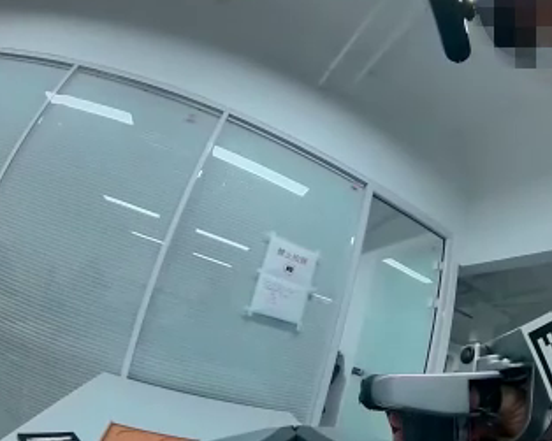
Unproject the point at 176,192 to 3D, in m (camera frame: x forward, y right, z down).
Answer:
(1.471, -0.547, -0.168)

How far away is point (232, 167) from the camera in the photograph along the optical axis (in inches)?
63.76

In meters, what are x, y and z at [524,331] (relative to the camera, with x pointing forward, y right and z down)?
(0.152, 0.205, 0.079)

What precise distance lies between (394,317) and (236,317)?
1213 millimetres

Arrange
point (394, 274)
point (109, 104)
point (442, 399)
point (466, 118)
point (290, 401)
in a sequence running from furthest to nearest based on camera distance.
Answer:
1. point (466, 118)
2. point (394, 274)
3. point (109, 104)
4. point (290, 401)
5. point (442, 399)

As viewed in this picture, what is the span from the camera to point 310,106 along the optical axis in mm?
1973

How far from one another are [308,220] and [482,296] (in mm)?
3487

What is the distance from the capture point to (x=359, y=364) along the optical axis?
5.364ft

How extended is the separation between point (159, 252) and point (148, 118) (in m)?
0.837

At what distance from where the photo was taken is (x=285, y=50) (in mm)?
2094

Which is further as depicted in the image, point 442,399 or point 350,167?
point 350,167

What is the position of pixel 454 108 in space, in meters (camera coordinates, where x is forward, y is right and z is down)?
(2.414, 1.772, -1.249)

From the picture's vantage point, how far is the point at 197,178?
5.025ft

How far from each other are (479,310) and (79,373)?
4.936 metres

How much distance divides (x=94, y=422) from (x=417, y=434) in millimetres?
876

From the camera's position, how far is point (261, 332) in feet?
4.430

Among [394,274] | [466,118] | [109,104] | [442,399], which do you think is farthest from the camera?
[466,118]

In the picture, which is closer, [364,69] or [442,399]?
[442,399]

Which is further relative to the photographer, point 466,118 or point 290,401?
point 466,118

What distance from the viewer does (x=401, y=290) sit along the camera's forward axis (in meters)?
1.860

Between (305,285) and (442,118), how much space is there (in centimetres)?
230.7

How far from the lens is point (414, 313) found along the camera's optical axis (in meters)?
1.831

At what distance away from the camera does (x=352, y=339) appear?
164.3cm
